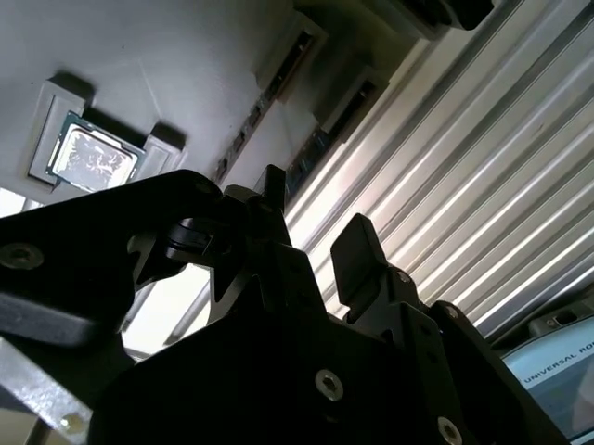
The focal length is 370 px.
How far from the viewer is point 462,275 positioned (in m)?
0.28

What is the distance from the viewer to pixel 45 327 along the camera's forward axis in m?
0.06

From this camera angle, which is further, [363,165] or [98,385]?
[363,165]

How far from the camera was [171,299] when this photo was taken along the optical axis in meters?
0.26

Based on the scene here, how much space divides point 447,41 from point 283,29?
86 mm

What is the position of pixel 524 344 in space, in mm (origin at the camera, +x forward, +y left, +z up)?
(289, -182, -97)

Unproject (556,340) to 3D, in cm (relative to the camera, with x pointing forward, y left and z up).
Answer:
(28.2, -20.2, -9.2)

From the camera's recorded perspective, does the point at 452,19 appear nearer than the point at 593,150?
Yes

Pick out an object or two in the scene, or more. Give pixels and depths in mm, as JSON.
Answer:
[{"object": "ram", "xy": [321, 147], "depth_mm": 185}, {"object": "chip", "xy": [93, 157], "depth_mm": 178}]

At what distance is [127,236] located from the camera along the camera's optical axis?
8.1cm

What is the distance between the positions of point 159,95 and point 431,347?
0.535 feet

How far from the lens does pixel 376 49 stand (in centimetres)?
18.0

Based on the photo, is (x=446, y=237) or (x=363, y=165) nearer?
(x=363, y=165)

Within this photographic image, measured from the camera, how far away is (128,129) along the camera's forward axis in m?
0.18

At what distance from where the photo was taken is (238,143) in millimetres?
187

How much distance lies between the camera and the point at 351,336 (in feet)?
0.27

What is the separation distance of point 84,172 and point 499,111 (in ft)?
0.75

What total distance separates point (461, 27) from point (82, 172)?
0.18 metres
